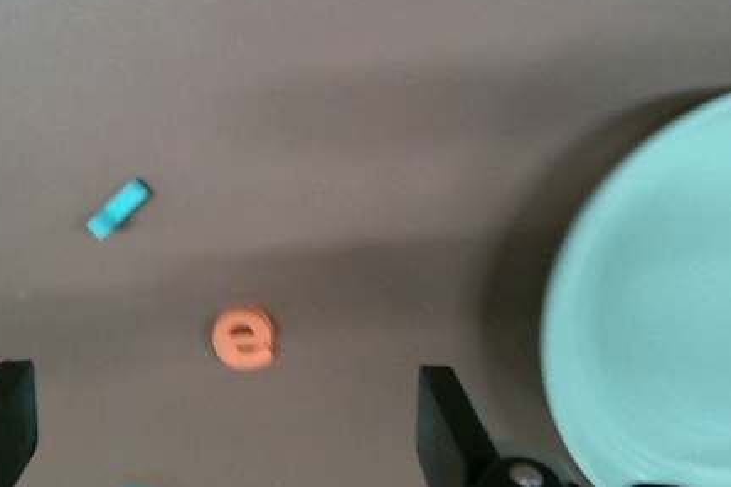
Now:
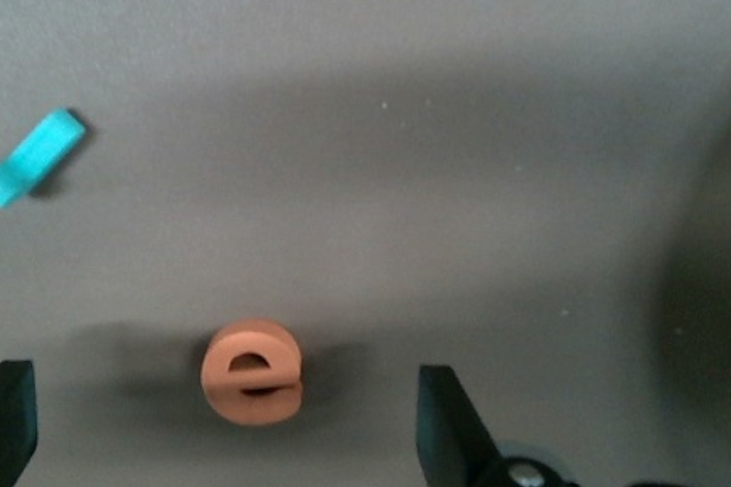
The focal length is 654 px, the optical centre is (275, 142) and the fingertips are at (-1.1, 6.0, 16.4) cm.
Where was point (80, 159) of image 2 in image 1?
[145, 209]
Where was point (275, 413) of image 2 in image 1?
[258, 362]
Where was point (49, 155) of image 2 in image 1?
[126, 207]
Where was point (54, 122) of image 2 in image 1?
[130, 188]
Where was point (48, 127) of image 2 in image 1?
[126, 191]
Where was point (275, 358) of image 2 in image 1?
[257, 329]
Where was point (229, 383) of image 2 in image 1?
[229, 343]
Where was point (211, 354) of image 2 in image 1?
[218, 325]
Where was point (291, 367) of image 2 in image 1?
[266, 336]
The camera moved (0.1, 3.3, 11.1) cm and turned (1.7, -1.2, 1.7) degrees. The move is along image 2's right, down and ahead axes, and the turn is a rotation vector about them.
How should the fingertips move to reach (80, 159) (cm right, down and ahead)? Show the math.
In image 1: (145, 209)
Lens distortion: small
With the camera's turn undone = (145, 209) rotated by (-1.7, 1.2, -1.7) degrees = (161, 232)
Shift in x = 161 - 80 = 81 px
Pixels from centre = 161 - 275 = -114 px
Depth = (focal length × move right - pixels from centre × move ahead) / shift = (654 × 0.1 - (-114) × 11.1) / 81 = (65.4 - (-1265.4)) / 81 = 1330.8 / 81 = 16.4 cm
Right of the camera = (x - centre x) × depth / focal length = (80 - 275) × 16.4 / 654 = -4.9 cm
Down from the camera = (y - centre y) × depth / focal length = (159 - 142) × 16.4 / 654 = 0.4 cm
Offset = (right, down, depth) - fingertips = (-4.9, 0.4, 16.4) - (-1.1, 6.0, 16.4) = (-3.8, -5.6, 0.0) cm
Is that point where the fingertips would close? no
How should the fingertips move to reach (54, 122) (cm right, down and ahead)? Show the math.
In image 1: (130, 188)
Lens distortion: small
With the camera's turn undone = (130, 188) rotated by (-1.7, 1.2, -1.7) degrees = (146, 211)
Shift in x = 146 - 54 = 92 px
Pixels from centre = 146 - 275 = -129 px
Depth = (focal length × move right - pixels from centre × move ahead) / shift = (654 × 0.1 - (-129) × 11.1) / 92 = (65.4 - (-1431.9)) / 92 = 1497.3 / 92 = 16.3 cm
Right of the camera = (x - centre x) × depth / focal length = (54 - 275) × 16.3 / 654 = -5.5 cm
Down from the camera = (y - centre y) × depth / focal length = (122 - 142) × 16.3 / 654 = -0.5 cm
Offset = (right, down, depth) - fingertips = (-5.5, -0.5, 16.3) - (-1.1, 6.0, 16.4) = (-4.4, -6.5, -0.1) cm
Is that point where the fingertips would close? no
